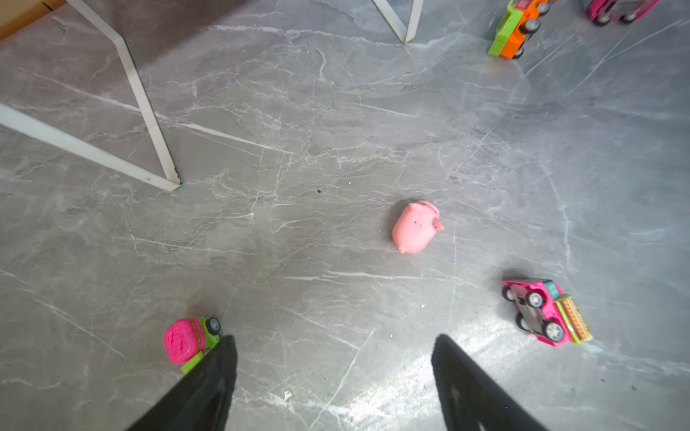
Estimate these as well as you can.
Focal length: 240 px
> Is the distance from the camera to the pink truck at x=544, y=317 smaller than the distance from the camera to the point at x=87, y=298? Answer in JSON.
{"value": true}
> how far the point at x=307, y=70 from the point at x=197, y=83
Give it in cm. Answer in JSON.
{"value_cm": 12.5}
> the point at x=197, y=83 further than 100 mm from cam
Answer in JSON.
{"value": true}
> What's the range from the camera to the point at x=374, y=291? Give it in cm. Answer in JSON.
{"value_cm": 21.5}
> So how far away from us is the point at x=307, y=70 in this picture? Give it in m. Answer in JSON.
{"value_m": 0.262}
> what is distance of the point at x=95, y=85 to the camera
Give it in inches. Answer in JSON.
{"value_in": 11.2}
